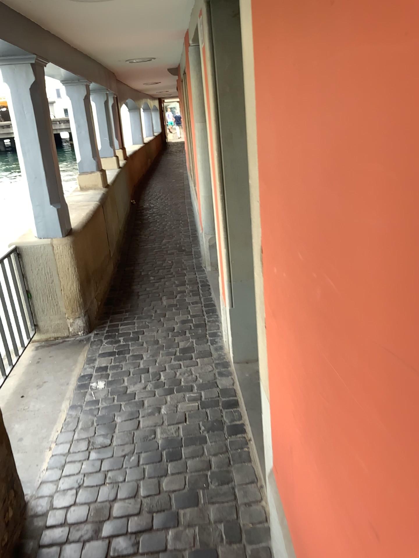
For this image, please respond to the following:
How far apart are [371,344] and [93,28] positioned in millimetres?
3251

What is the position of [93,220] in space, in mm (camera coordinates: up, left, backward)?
(450, 978, -3965)

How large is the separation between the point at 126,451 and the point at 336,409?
169cm

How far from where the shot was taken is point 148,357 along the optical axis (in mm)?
3045

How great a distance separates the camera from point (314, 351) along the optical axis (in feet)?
2.75

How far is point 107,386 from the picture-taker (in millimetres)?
2768

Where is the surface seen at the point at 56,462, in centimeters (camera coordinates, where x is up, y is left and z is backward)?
(-89, 71, -219)

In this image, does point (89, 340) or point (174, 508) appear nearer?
point (174, 508)

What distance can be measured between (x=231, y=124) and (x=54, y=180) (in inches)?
57.8

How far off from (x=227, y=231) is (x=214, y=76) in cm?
81

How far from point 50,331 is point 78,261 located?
22.0 inches

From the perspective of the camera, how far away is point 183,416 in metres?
2.41

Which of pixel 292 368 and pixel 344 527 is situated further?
pixel 292 368

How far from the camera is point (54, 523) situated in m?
1.84

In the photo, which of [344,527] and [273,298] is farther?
[273,298]

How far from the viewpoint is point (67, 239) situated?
3.32 m

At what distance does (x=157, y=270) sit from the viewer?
4594 mm

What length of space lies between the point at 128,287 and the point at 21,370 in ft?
4.73

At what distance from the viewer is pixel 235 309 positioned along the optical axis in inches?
112

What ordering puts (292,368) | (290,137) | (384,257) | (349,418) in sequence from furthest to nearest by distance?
(292,368)
(290,137)
(349,418)
(384,257)

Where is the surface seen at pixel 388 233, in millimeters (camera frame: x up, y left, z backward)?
(41, -186, -481)

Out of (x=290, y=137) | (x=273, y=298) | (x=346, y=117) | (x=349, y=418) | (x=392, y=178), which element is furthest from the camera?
(x=273, y=298)

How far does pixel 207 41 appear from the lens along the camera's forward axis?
7.72 ft
